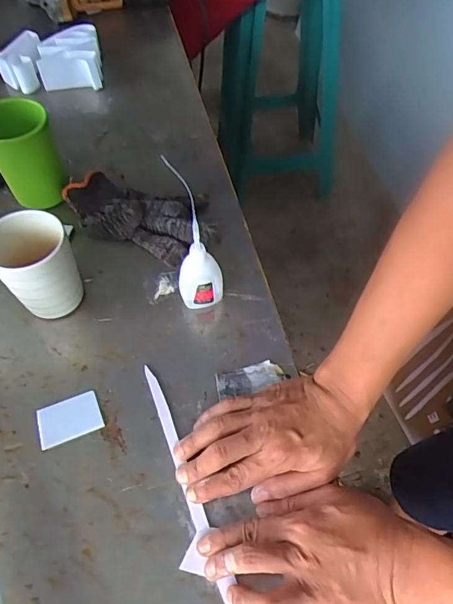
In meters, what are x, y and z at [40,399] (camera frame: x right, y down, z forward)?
(-0.177, 0.094, 0.449)

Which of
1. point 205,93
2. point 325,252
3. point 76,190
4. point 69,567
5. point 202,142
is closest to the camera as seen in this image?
point 69,567

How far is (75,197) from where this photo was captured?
1.908 feet

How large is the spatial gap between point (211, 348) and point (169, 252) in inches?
5.34

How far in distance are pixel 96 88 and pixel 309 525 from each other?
71.3 centimetres

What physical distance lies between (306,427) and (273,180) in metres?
1.456

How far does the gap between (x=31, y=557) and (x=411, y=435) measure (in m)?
0.993

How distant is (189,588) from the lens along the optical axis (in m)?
0.347

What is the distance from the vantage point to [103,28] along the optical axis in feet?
2.876

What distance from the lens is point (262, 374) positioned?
45.3 cm

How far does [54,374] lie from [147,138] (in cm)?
38.4

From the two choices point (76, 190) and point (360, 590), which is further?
point (76, 190)

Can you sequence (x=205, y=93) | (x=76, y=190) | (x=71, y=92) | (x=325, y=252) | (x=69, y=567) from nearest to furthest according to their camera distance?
(x=69, y=567)
(x=76, y=190)
(x=71, y=92)
(x=325, y=252)
(x=205, y=93)

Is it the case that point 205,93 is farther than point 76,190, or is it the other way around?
point 205,93

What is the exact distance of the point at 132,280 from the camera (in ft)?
1.736

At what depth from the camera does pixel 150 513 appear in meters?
0.381

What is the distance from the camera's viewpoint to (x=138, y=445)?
0.417 meters

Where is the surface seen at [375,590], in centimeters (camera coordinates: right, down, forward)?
(10.7, 20.7, 31.8)

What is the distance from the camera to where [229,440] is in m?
0.374

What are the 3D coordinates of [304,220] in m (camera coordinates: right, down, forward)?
(0.285, -0.296, 1.701)

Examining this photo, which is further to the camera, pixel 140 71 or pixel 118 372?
pixel 140 71

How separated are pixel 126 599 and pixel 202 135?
0.572 metres

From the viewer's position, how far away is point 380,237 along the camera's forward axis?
1.587 m
